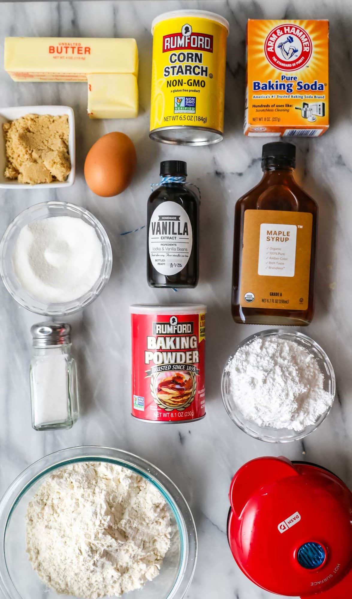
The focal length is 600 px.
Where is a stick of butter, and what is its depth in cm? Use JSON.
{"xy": [67, 57], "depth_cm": 54.8}
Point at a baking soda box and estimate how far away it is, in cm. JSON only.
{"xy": [287, 78], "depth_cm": 53.6}
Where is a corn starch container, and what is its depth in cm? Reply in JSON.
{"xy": [188, 77], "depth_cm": 51.9}
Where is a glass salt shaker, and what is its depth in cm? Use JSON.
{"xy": [52, 378], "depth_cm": 55.7}
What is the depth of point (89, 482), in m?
0.531
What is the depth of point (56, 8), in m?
0.578
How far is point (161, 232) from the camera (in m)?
0.530
